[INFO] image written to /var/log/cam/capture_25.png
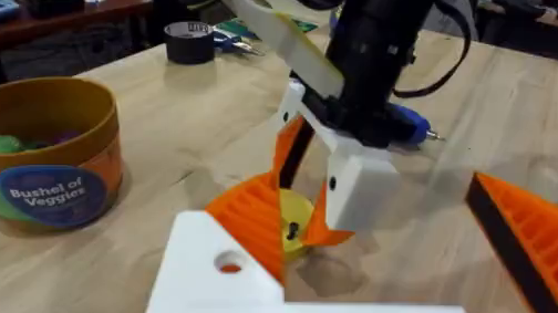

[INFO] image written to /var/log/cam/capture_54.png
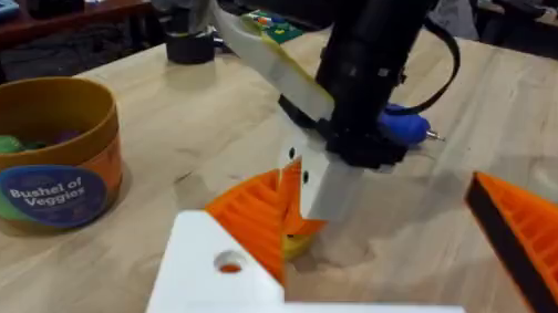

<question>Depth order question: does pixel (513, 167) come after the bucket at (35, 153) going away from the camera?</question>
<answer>yes</answer>
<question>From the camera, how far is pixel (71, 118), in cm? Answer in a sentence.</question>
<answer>The picture puts pixel (71, 118) at a depth of 44.1cm.</answer>
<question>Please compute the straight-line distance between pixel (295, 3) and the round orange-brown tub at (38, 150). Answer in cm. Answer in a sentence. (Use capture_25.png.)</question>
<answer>In the real scene, pixel (295, 3) and the round orange-brown tub at (38, 150) are separated by 81.4cm, point to point.</answer>
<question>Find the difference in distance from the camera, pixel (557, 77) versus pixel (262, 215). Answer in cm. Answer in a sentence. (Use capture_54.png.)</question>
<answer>The additional distance from the camera to pixel (557, 77), beyond pixel (262, 215), is 57.6cm.</answer>
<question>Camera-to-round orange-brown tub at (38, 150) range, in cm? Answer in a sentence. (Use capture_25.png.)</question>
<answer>In camera coordinates, the round orange-brown tub at (38, 150) has a depth of 31.5cm.</answer>
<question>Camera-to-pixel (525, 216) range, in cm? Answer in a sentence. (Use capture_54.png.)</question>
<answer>The distance from the camera to pixel (525, 216) is 17.4cm.</answer>
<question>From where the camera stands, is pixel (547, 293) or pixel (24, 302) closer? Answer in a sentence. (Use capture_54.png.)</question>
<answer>Between pixel (547, 293) and pixel (24, 302), the one closer to the camera is pixel (547, 293).</answer>
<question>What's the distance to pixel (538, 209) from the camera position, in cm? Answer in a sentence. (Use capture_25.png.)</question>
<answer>From the lens, pixel (538, 209) is about 17.2cm away.</answer>
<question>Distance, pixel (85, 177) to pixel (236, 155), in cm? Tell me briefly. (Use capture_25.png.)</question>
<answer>Straight-line distance, pixel (85, 177) to pixel (236, 155): 18.4cm.</answer>
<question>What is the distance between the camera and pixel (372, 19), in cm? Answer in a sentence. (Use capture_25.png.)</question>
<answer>The distance from the camera to pixel (372, 19) is 25.6cm.</answer>
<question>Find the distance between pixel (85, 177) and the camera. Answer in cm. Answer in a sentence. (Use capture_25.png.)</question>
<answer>The camera depth at pixel (85, 177) is 35.3cm.</answer>
